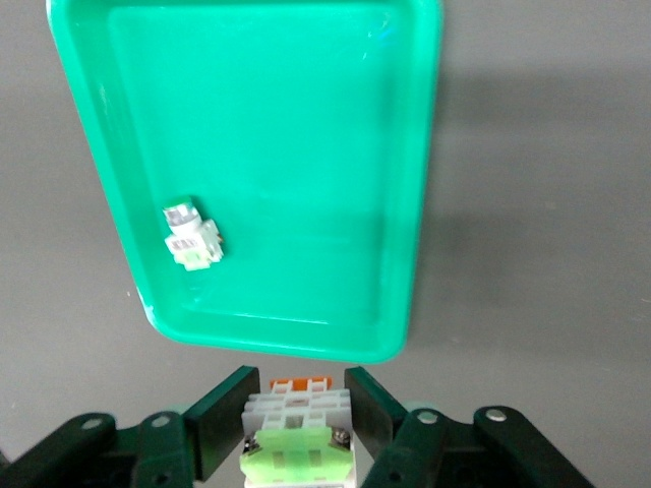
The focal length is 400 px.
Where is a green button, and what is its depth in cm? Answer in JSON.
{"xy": [296, 435], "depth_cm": 12.1}
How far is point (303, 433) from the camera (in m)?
0.12
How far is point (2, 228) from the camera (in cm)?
41.3
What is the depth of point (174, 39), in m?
0.29
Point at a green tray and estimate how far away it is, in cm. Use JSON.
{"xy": [305, 153], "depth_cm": 31.8}
